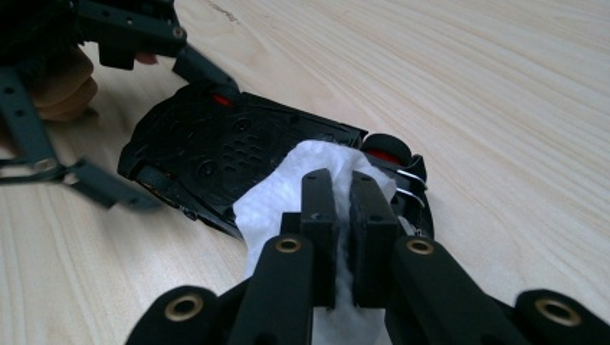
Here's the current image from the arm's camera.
Operator: I want to know how far the white wipe at pixel [288, 187] is from the camera.
Options: 0.16 m | 0.09 m
Robot: 0.09 m
Operator: I want to know how far the surface at [282, 214] is from the camera.
Options: 0.05 m | 0.09 m
Robot: 0.09 m
Operator: I want to know how far the surface at [525, 124] is from the camera.
Options: 0.08 m | 0.17 m
Robot: 0.17 m
Operator: I want to know how far the surface at [593, 226] is from the camera.
Options: 0.21 m | 0.14 m | 0.09 m | 0.05 m
Robot: 0.14 m
Operator: I want to know how far the surface at [29, 176] is from the camera.
Options: 0.23 m | 0.13 m
Robot: 0.13 m
Operator: I want to know how far the surface at [141, 224] is from the camera.
Options: 0.04 m | 0.08 m | 0.34 m | 0.17 m
Robot: 0.17 m
Operator: How far apart are the surface at [282, 214] and the white wipe at pixel [288, 187] in real space, point to point? Use meters. Roughly is fine.
Robot: 0.01 m
